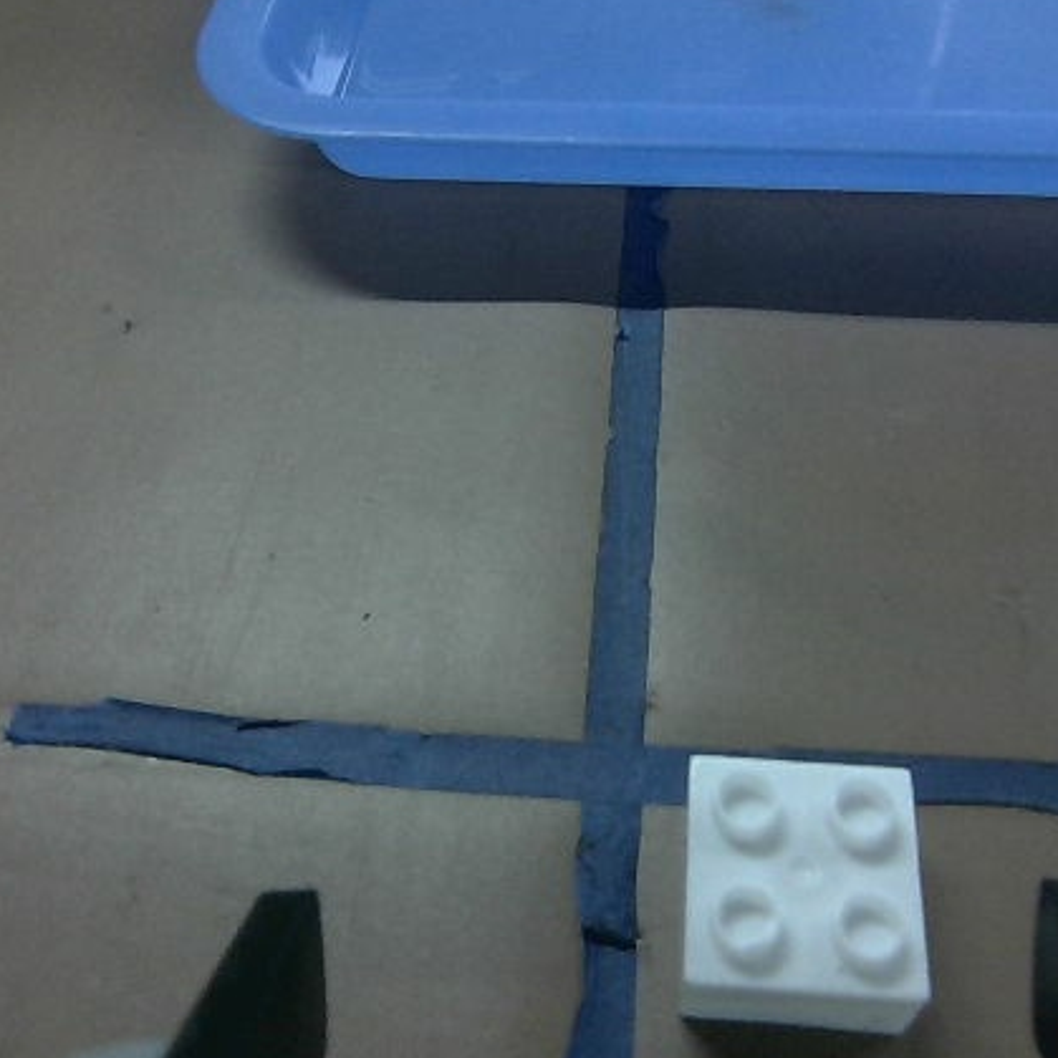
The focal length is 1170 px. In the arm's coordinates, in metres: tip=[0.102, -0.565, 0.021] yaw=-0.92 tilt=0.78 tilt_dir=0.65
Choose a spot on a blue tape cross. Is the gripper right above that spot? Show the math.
Blue tape cross: pixel (617, 771)
Going straight down, the gripper lands at: (672, 915)
Error right in the image ≈ -0.006 m
Error up in the image ≈ 0.030 m
Image right, in the arm's axes = (cos(yaw), sin(yaw)) = (cos(-0.92), sin(-0.92)) = (0.606, -0.796)
Image up, in the arm's axes = (-sin(yaw), cos(yaw)) = (0.796, 0.606)
Move = error right × image right + error up × image up = -0.006 × (0.606, -0.796) + 0.030 × (0.796, 0.606) = (0.020, 0.023) m
New position = tip + move = (0.102, -0.565) + (0.020, 0.023) = (0.122, -0.542) m
Distance to move = √(0.020² + 0.023²) = 0.030 m
Lined up (within 0.02 m)? 0.030 ≥ 0.02, so no
